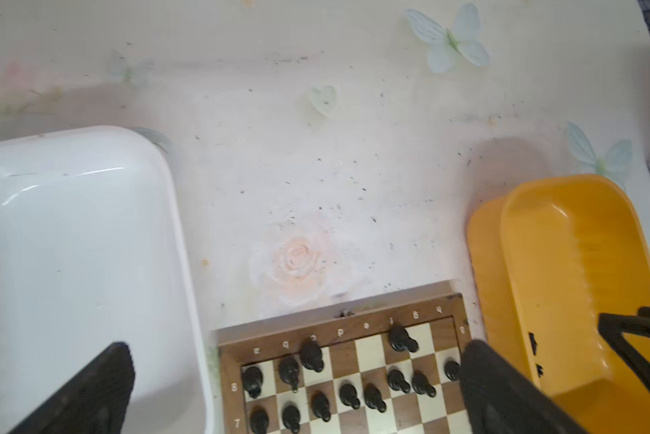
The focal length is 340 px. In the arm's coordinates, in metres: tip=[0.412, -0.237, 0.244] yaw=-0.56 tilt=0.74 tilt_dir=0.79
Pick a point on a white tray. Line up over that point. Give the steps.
White tray: pixel (38, 245)
Where the gripper would land: (247, 294)
Gap right in the picture ≈ -0.174 m
Gap up in the picture ≈ 0.040 m
Picture right, in the arm's axes = (cos(yaw), sin(yaw)) = (cos(-0.56), sin(-0.56)) = (0.847, -0.531)
Picture up, in the arm's axes = (-sin(yaw), cos(yaw)) = (0.531, 0.847)
Move = gap right × picture right + gap up × picture up = -0.174 × (0.847, -0.531) + 0.040 × (0.531, 0.847) = (-0.126, 0.126) m
Goal = tip + move = (0.412, -0.237) + (-0.126, 0.126) = (0.286, -0.111) m
Length of the move = √((-0.126)² + 0.126²) = 0.178 m
Already lined up (within 0.02 m)? 0.178 ≥ 0.02, so no
